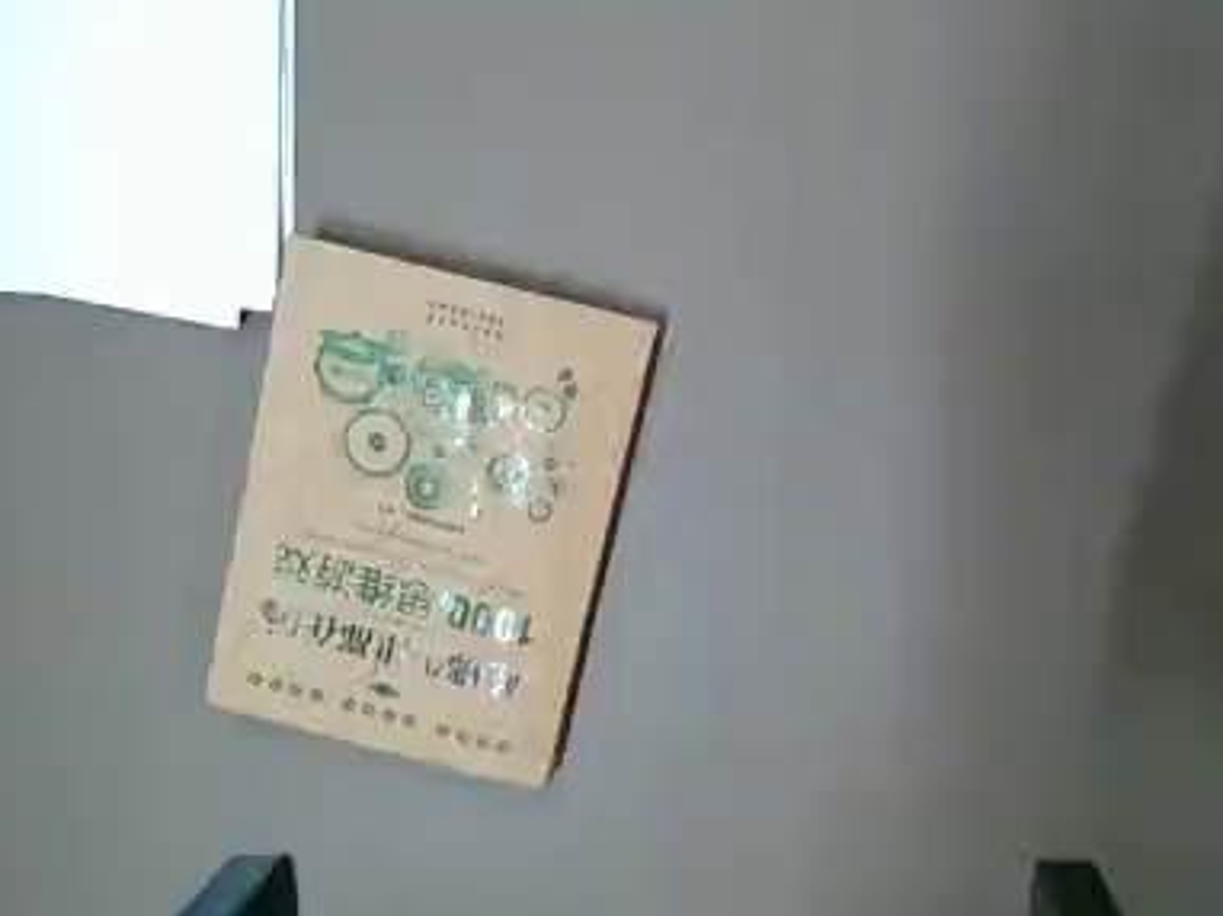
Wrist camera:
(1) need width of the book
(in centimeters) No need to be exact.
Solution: The real width of the book is roughly 17 cm.
